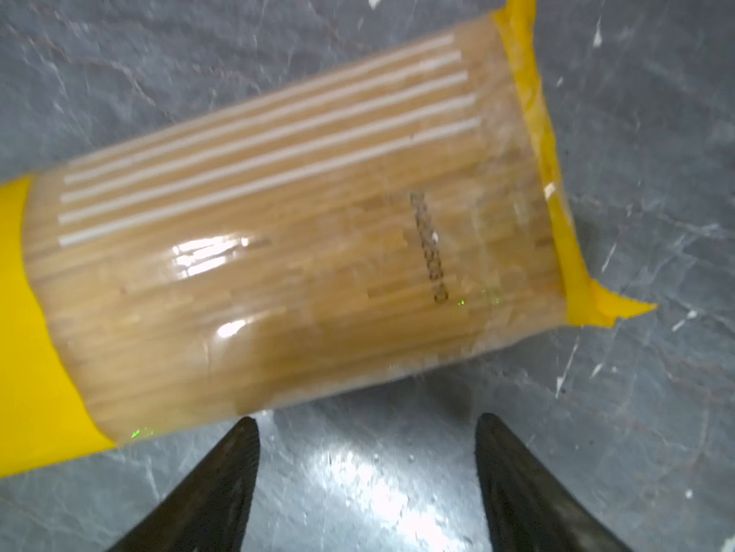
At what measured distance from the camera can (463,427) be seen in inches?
4.13

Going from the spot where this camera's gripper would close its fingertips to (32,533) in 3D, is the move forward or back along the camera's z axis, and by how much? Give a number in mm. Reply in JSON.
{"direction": "forward", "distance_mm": 21}

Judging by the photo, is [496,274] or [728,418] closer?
[496,274]

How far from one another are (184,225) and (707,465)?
172 mm

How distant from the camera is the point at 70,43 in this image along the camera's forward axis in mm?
103

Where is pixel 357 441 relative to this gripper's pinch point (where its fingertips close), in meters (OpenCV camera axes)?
(-0.003, 0.005, 0.011)

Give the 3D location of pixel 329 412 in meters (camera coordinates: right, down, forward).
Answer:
(-0.013, 0.043, 0.107)

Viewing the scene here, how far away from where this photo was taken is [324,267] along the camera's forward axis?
7.8cm

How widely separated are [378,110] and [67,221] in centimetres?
8.6

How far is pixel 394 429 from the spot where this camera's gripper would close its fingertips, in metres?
0.014

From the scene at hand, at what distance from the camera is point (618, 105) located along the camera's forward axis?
0.312 feet

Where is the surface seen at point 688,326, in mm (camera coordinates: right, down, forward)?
(102, 15, 99)

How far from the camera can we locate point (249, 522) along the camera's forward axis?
11.2cm

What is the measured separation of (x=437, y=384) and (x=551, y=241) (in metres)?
0.055

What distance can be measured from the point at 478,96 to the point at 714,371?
4.37 inches

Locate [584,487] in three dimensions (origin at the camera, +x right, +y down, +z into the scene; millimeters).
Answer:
(71, 65, 105)

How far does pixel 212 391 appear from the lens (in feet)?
0.275

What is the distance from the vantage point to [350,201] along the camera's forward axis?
0.252ft

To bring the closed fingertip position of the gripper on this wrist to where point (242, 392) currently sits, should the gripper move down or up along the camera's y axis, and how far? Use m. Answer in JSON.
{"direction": "up", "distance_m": 0.018}

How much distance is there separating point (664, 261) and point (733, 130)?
0.140 feet

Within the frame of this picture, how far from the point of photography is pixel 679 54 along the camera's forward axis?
3.66 inches

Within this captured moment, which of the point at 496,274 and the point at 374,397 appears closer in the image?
the point at 496,274

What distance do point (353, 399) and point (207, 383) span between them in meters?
0.046

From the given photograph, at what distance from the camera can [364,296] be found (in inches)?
3.09

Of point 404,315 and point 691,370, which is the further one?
point 691,370
